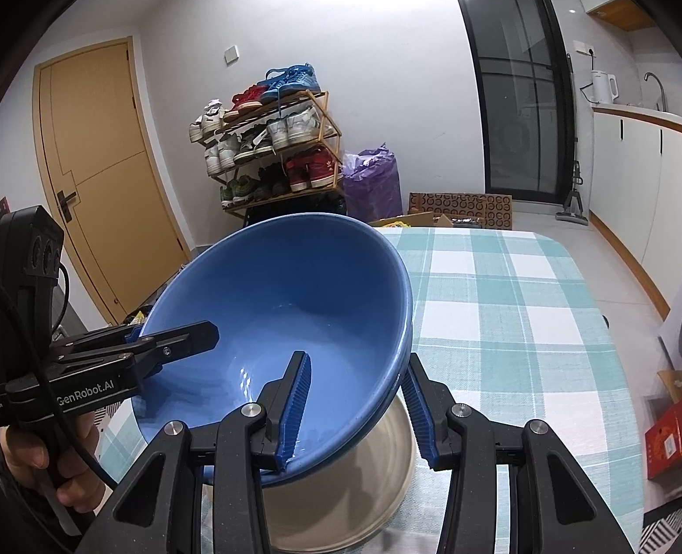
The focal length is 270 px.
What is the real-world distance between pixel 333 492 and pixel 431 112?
127.3 cm

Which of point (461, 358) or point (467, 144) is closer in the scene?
point (461, 358)

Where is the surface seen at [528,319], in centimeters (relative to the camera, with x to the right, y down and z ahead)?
(25.0, 5.4, 29.3)

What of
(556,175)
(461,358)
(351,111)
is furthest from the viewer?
(556,175)

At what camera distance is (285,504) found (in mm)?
162

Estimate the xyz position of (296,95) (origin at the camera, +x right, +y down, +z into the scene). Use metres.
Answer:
(-0.184, -0.727, 0.887)

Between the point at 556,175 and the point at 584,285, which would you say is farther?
the point at 556,175

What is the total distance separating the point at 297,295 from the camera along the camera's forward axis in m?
0.205

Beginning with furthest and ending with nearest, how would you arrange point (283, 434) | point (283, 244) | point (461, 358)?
1. point (461, 358)
2. point (283, 244)
3. point (283, 434)

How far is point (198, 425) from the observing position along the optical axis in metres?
0.130

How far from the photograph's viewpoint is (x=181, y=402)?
0.447 feet

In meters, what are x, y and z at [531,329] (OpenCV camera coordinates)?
(0.245, 0.064, 0.277)

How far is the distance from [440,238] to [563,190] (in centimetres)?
167.0

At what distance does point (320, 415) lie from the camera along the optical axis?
0.148 metres

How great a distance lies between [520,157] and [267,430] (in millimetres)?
2027

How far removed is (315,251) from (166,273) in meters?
2.149

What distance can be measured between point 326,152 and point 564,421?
45.35 inches

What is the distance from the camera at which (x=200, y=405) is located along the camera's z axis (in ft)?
0.479

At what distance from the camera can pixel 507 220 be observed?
3.420ft

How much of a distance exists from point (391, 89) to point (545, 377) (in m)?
1.207

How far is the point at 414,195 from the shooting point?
1185 mm

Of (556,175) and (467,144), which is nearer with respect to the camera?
(467,144)

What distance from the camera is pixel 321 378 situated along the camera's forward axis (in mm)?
170
